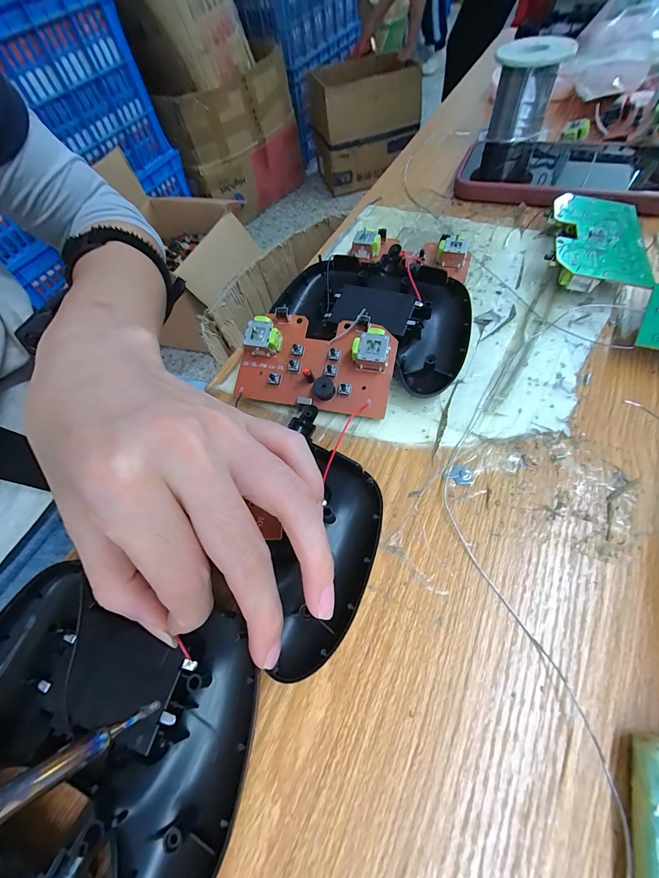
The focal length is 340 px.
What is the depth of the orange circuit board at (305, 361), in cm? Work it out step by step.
Edges: (243, 348), (393, 371)
True span ~ 8.9 cm
Apparent span = sqrt((393 - 243)**2 + (371 - 348)**2) = 152 px
Depth = focal length * true span / apparent span = 340 * 8.9 / 152 = 19.9 cm
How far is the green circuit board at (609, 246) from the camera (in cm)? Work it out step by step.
Edges: (553, 257), (648, 257)
True span ~ 6.4 cm
Apparent span = 648 - 553 = 95 px
Depth = focal length * true span / apparent span = 340 * 6.4 / 95 = 22.9 cm
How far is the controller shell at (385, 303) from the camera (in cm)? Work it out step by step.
Edges: (295, 278), (461, 370)
True span ~ 12.2 cm
Apparent span = sqrt((461 - 295)**2 + (370 - 278)**2) = 190 px
Depth = focal length * true span / apparent span = 340 * 12.2 / 190 = 21.8 cm
